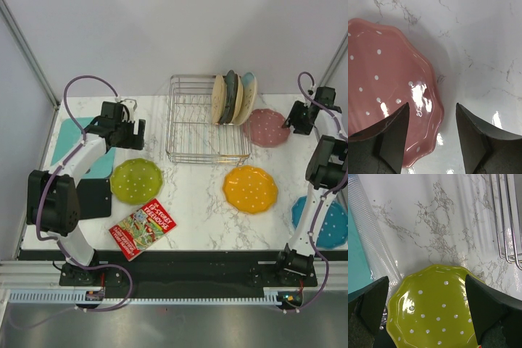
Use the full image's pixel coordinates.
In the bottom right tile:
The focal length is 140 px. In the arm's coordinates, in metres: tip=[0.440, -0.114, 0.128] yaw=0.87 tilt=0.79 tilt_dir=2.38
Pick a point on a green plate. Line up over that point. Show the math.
Green plate: at (432, 315)
Spot straight below the gripper: (423, 267)
Offset right in the image ≈ 0.016 m
Offset up in the image ≈ -0.094 m
Image right, in the arm's axes = (cos(yaw), sin(yaw)) = (cos(0.87), sin(0.87)) = (0.645, 0.764)
Image up, in the arm's axes = (-sin(yaw), cos(yaw)) = (-0.764, 0.645)
Move = offset right · image right + offset up · image up = 0.016 · (0.645, 0.764) + (-0.094) · (-0.764, 0.645) = (0.082, -0.048) m
New position = tip + move = (0.440, -0.114) + (0.082, -0.048) = (0.522, -0.162) m
Length of the move = √(0.082² + (-0.048)²) = 0.095 m
Already lined up (within 0.02 m)? 0.095 ≥ 0.02, so no
